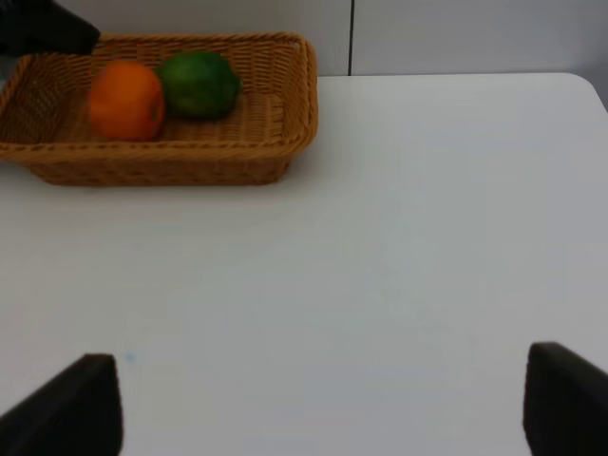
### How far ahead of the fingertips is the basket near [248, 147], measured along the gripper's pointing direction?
39.5 cm.

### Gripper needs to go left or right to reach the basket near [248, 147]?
Left.

